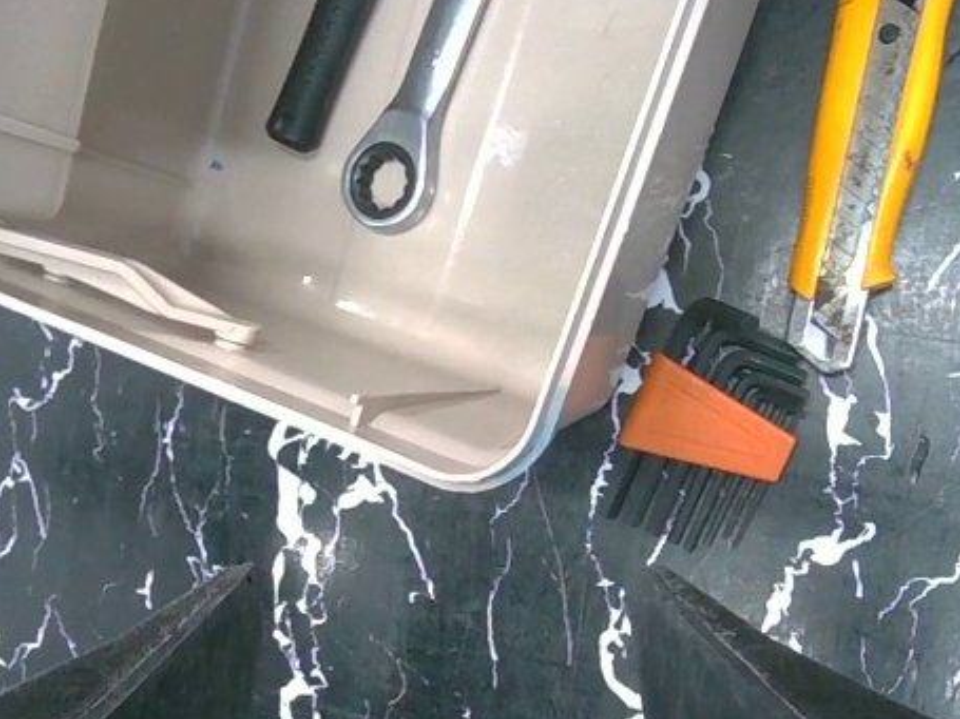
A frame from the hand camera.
<question>Going 0.092m along the direction the fingers point: short of the wrench at (425, 102) still?</question>
<answer>Yes</answer>
<question>How far laterally do the gripper fingers have to travel to be aligned with the yellow utility knife at (868, 140)? Round it.</question>
<answer>Right 0.13m</answer>
<question>How much distance separates the camera from the yellow utility knife at (868, 140)? Round it.</question>
<answer>About 0.26m</answer>
